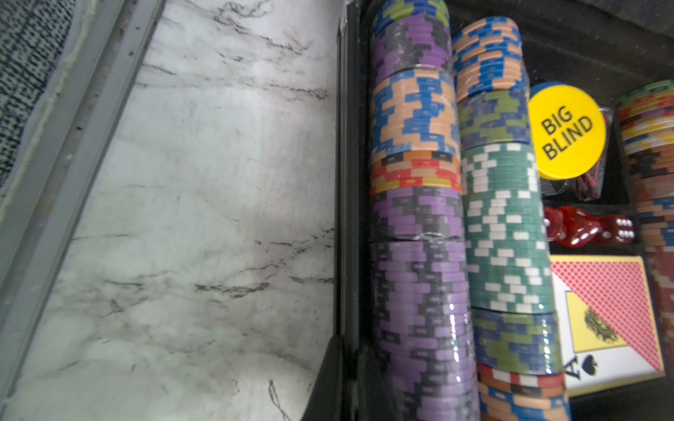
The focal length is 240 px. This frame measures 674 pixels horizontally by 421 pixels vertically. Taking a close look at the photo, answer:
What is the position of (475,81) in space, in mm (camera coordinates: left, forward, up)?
(-61, 107, 56)

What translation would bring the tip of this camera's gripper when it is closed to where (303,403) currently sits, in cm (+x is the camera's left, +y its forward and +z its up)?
(1.8, 1.4, -3.3)

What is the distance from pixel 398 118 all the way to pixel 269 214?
72mm

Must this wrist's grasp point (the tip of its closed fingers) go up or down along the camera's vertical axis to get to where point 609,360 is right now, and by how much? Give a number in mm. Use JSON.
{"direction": "down", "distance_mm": 29}

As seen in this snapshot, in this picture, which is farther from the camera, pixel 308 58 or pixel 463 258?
pixel 308 58

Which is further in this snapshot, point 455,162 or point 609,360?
point 609,360

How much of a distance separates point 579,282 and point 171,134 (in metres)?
0.23

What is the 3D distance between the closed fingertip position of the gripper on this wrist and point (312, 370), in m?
0.03

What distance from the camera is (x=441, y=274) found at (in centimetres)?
8.2

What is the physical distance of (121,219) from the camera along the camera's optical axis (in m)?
0.10

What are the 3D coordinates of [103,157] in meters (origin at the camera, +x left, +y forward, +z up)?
(0.103, 0.102, 0.022)

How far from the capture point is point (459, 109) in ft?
0.36

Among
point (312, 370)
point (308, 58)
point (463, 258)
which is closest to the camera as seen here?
point (463, 258)

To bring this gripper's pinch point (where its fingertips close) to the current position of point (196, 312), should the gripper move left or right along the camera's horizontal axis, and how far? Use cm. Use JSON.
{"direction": "left", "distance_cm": 6.4}

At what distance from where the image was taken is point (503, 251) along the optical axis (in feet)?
0.31

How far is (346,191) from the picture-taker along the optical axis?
8.8cm

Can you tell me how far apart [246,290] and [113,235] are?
0.06 m

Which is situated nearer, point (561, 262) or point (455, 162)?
point (455, 162)

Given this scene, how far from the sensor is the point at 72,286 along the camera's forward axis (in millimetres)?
93

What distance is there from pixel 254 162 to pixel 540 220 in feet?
0.42

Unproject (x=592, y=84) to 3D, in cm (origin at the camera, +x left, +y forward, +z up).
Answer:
(-16.8, 15.8, 8.1)

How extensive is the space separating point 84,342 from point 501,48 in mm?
209

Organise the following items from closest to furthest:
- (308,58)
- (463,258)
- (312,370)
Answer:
(463,258)
(312,370)
(308,58)

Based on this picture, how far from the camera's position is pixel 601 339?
137 millimetres

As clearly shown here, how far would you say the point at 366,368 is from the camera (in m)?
0.07

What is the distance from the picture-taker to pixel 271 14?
13.1 cm

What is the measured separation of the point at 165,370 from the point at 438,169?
5.28 inches
